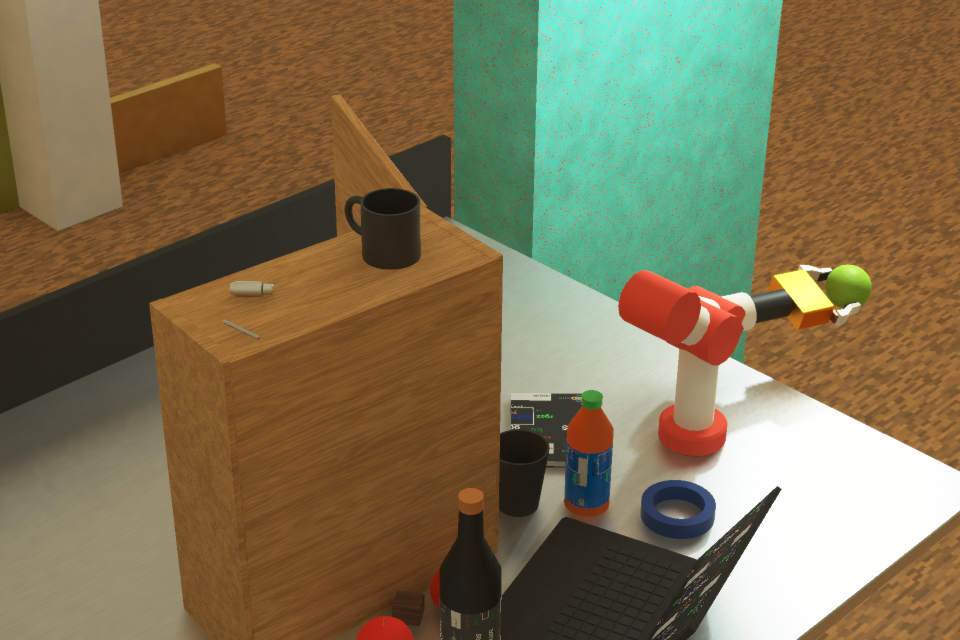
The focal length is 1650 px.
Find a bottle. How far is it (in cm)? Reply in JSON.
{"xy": [588, 458], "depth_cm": 234.6}
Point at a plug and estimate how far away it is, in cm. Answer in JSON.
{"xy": [251, 289], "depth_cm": 197.6}
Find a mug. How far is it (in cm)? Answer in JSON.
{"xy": [388, 227], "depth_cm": 201.5}
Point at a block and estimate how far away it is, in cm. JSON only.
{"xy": [408, 607], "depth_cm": 218.8}
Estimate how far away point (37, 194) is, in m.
4.836
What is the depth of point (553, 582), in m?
2.258
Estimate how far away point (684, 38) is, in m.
3.409
